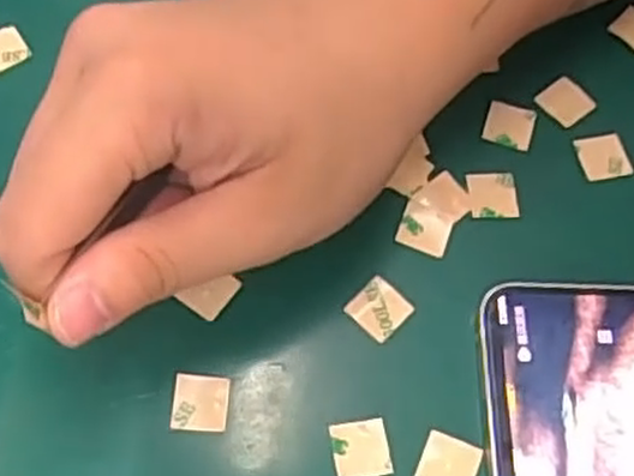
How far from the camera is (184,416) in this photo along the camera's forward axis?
246 millimetres

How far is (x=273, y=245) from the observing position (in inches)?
8.46

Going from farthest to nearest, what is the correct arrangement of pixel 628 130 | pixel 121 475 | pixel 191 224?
pixel 628 130 > pixel 121 475 > pixel 191 224

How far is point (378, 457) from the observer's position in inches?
9.64

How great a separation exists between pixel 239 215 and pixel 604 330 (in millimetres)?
116

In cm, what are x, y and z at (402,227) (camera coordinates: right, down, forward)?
(2.6, -0.4, 27.4)

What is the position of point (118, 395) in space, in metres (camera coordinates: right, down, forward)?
(-0.055, 0.044, 0.247)

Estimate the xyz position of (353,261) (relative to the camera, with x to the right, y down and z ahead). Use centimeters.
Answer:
(1.1, 0.7, 26.7)

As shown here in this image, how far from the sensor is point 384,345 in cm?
25.9

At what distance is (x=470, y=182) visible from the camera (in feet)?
0.922

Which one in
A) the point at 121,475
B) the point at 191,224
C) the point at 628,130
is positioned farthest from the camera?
the point at 628,130

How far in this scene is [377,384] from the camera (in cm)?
25.4

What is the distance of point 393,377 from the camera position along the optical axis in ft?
0.837

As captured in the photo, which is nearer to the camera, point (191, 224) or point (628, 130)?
point (191, 224)

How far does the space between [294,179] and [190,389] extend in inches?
2.94

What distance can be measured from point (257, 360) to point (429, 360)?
49 mm

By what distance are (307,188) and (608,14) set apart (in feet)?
0.511

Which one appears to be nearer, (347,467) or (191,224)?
(191,224)

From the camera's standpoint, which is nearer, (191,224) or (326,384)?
(191,224)

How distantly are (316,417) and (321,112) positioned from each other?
8.9 cm

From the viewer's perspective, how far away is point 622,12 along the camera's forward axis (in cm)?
31.1

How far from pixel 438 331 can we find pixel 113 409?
3.75 inches

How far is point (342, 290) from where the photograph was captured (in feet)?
0.867
